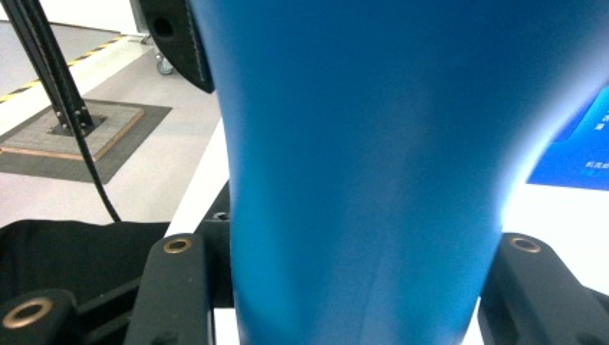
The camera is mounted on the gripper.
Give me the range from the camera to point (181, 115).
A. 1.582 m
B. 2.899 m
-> A. 1.582 m
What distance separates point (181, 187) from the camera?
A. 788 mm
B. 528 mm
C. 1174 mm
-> C. 1174 mm
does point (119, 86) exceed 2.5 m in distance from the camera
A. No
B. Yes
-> A. No
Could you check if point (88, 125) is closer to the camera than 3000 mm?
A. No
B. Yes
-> B. Yes
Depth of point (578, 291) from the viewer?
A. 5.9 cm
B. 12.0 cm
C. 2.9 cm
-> A. 5.9 cm
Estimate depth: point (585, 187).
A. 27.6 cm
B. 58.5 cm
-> A. 27.6 cm
